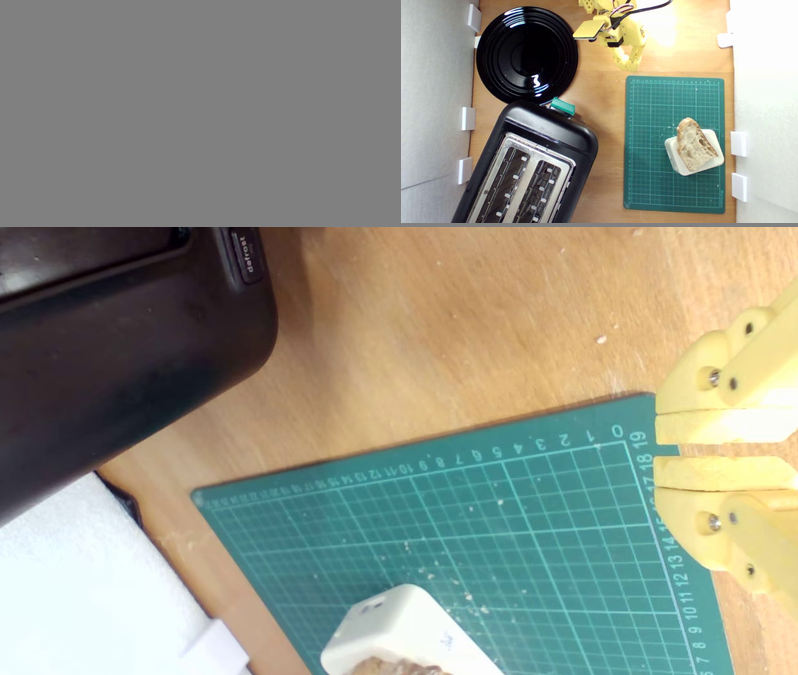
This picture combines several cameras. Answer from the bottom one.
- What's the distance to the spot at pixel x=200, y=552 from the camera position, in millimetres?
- About 545 millimetres.
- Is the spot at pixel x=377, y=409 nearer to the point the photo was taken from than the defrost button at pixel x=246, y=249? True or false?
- False.
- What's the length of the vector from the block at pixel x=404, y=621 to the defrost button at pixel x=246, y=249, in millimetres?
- About 285 millimetres.
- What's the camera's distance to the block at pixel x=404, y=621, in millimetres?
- About 380 millimetres.
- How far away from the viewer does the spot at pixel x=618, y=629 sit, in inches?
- About 13.3 inches.
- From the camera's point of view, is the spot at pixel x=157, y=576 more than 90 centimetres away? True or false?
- False.
